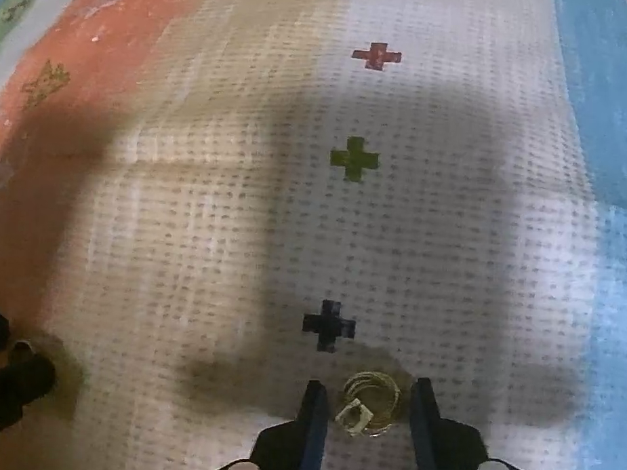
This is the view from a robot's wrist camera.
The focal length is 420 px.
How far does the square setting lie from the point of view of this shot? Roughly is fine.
Close to 0.12 m.

